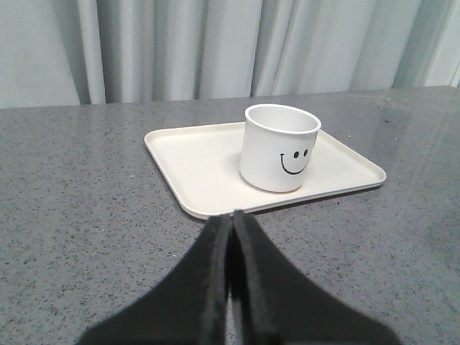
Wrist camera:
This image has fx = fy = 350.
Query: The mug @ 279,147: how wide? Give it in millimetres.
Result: The mug @ 279,147: about 84 millimetres.
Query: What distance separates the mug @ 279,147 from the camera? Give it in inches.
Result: Around 15.8 inches.
